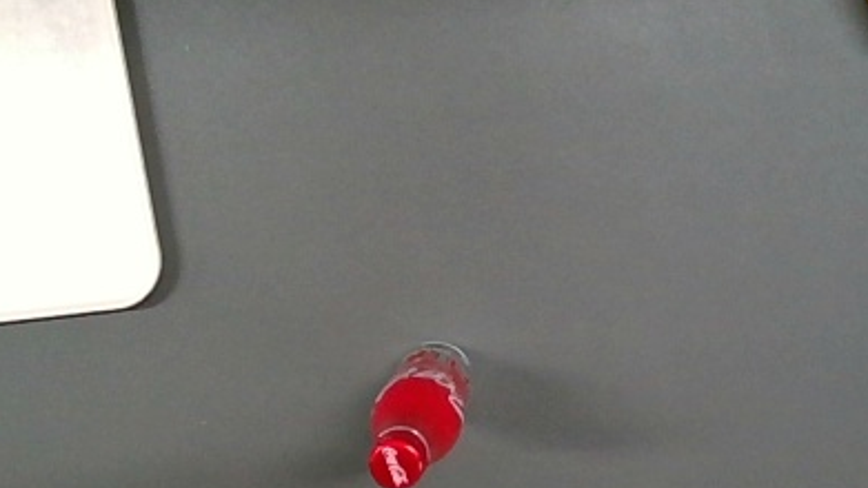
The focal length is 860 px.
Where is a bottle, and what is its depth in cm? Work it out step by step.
Pixel: (418, 409)
Endpoints: (375, 408), (462, 424)
Span in the image = sqrt((462 - 375)**2 + (424 - 408)**2) = 88 px
Real span ~ 5.1 cm
Depth = focal length * real span / span in the image = 860 * 5.1 / 88 = 49.8 cm
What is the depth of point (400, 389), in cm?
50.2
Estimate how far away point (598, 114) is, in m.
0.570
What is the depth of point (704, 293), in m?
0.591
